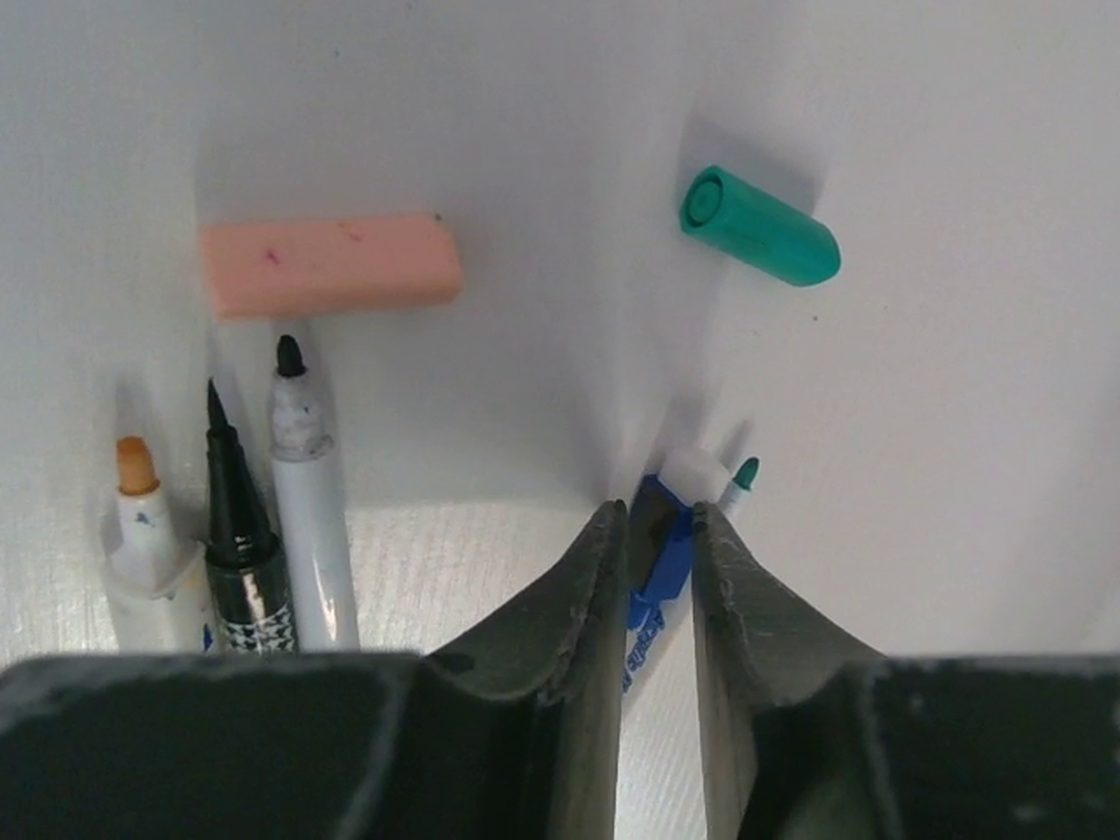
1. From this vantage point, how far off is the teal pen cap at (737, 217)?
~12.3 cm.
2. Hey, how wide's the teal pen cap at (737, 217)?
~1.1 cm.
